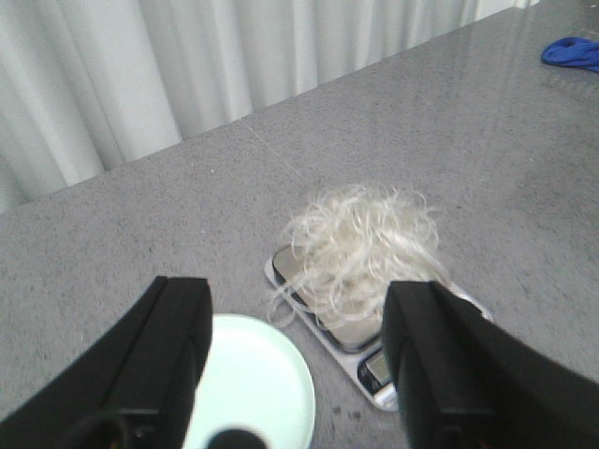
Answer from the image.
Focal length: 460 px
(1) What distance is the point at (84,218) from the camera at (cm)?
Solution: Approximately 61.8 cm.
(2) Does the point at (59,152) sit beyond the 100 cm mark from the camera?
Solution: no
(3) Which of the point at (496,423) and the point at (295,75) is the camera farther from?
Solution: That's the point at (295,75).
